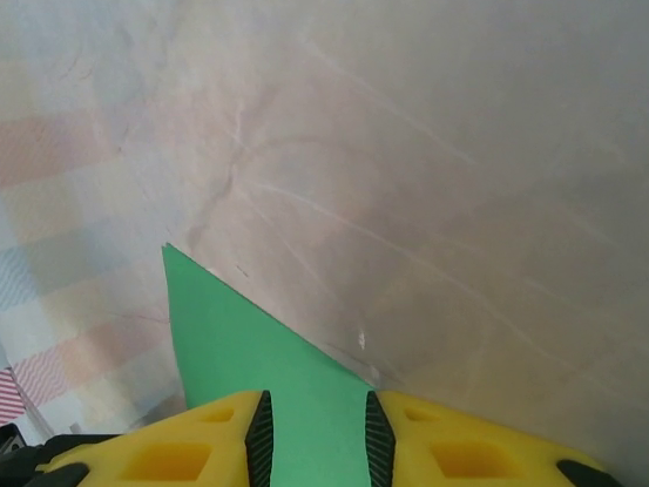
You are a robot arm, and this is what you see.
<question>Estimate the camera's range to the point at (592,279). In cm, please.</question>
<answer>About 5.6 centimeters.</answer>
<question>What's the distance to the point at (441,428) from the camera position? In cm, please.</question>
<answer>About 7.2 centimeters.</answer>
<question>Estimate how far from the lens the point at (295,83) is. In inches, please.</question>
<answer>About 3.1 inches.</answer>
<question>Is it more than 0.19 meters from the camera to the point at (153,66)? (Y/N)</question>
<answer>N.</answer>
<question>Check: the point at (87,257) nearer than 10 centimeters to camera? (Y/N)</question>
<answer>N.</answer>
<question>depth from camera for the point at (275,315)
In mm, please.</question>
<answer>About 108 millimeters.</answer>
